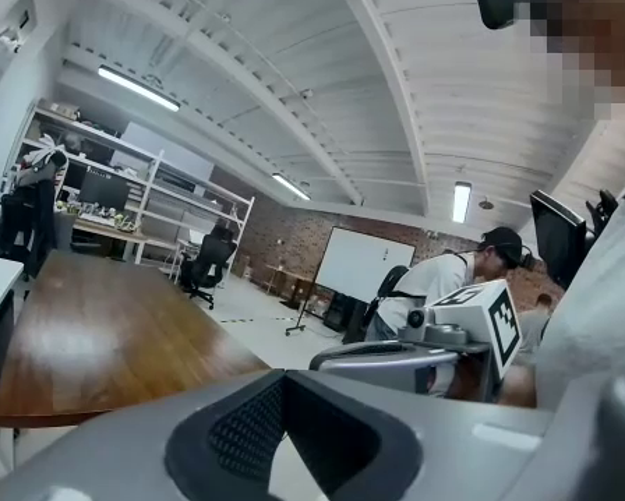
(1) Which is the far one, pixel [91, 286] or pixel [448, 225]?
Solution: pixel [448, 225]
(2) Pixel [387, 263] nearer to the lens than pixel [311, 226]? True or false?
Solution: true
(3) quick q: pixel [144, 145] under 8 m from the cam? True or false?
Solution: true
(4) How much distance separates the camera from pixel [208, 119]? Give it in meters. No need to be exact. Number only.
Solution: 3.0
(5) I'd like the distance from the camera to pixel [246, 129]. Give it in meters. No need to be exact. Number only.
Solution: 3.1
